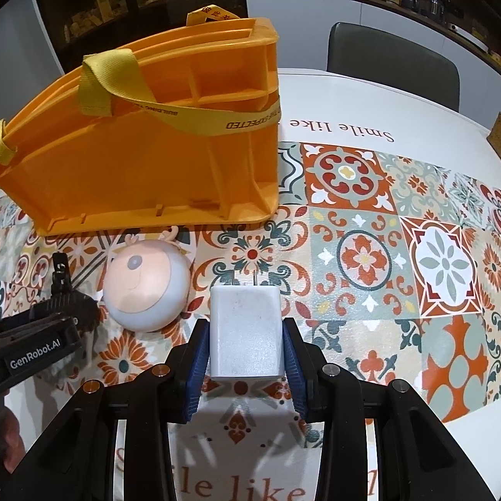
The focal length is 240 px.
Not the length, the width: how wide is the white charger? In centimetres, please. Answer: The real width of the white charger is roughly 3 centimetres.
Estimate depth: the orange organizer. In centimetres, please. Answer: The camera depth at the orange organizer is 15 centimetres.
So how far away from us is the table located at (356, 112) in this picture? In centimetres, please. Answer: From the viewpoint of this photo, the table is 28 centimetres away.
